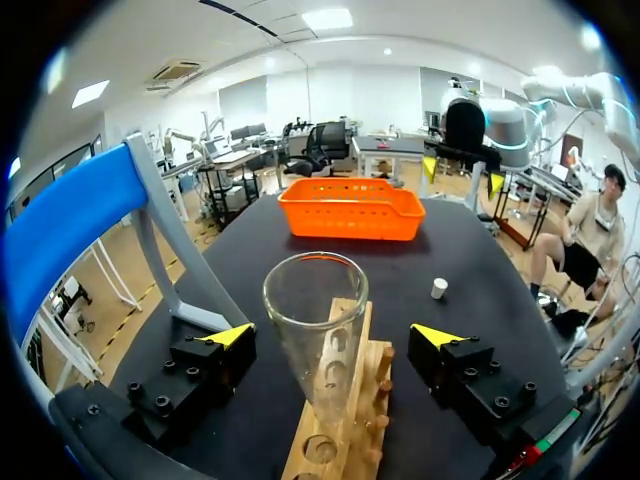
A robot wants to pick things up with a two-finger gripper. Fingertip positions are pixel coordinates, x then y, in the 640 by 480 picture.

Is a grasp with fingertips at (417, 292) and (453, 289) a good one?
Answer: Yes

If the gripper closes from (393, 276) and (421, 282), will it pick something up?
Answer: No

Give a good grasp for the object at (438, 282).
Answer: [[425, 288], [449, 297]]

